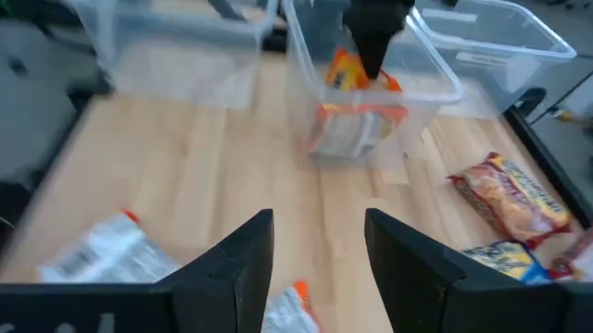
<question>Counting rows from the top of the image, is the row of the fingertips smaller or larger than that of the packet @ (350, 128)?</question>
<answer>Larger</answer>
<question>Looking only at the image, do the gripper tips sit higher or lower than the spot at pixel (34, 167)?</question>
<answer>Lower</answer>
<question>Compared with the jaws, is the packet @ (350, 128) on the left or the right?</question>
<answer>right</answer>
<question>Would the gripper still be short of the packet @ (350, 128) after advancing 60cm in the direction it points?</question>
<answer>No</answer>
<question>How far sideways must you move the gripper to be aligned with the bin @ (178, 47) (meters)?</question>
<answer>left by 0.160</answer>
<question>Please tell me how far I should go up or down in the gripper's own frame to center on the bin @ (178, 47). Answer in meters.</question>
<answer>up by 0.066</answer>
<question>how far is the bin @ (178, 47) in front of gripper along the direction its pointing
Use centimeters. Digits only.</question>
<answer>31.9</answer>
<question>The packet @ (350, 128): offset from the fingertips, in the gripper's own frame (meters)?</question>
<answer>right by 0.059, down by 0.028, forward by 0.269</answer>
